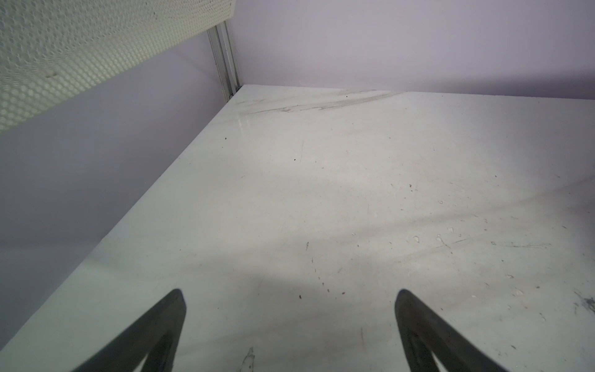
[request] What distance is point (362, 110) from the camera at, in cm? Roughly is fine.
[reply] About 34 centimeters
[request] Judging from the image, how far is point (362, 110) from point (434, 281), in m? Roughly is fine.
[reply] About 0.25 meters
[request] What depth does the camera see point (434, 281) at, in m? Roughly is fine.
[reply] About 0.16 meters
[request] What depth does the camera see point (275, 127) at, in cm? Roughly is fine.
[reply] About 32 centimeters
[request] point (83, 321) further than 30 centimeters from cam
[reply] Nope
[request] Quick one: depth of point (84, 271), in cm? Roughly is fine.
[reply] About 19 centimeters
